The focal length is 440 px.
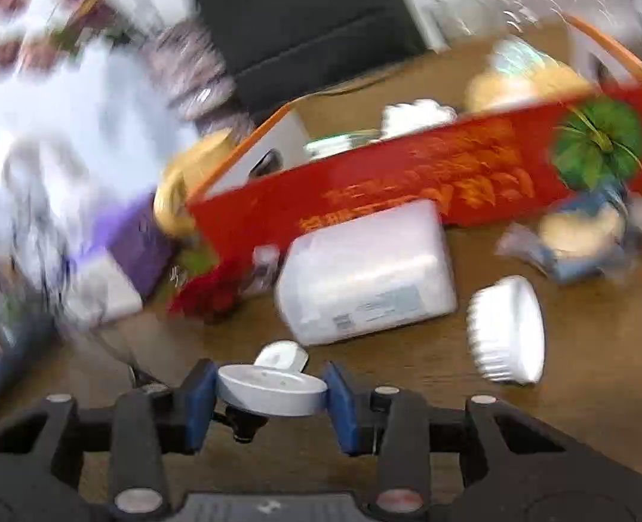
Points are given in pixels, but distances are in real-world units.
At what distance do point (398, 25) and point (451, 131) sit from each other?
300mm

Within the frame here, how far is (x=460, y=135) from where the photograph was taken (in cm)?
22.1

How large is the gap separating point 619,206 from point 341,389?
149mm

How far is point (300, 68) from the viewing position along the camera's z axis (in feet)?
1.74

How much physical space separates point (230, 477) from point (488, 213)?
196 mm

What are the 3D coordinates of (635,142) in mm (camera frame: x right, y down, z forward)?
(167, -61, 185)

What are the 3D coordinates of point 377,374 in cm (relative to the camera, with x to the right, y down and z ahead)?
(2.6, 5.2, 19.8)

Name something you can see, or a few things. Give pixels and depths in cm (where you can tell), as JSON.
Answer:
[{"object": "white plastic box", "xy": [361, 277], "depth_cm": 20.4}, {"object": "white disc-shaped charger", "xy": [271, 384]}, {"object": "white round lid", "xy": [507, 331], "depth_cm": 14.8}, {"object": "snack packet", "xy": [576, 241], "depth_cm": 16.9}]

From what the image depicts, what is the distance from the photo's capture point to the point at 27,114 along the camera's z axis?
939 mm

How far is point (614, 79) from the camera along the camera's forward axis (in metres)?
0.23

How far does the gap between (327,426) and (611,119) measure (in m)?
0.20

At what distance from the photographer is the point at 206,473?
18.7 centimetres

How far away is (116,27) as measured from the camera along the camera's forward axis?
1.799 ft

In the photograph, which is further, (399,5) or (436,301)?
(399,5)

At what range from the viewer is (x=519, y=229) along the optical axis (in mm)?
227

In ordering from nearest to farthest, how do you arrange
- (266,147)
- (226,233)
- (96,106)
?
1. (226,233)
2. (266,147)
3. (96,106)

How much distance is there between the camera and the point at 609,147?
19.3 centimetres

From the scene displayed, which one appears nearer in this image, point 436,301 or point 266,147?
point 436,301
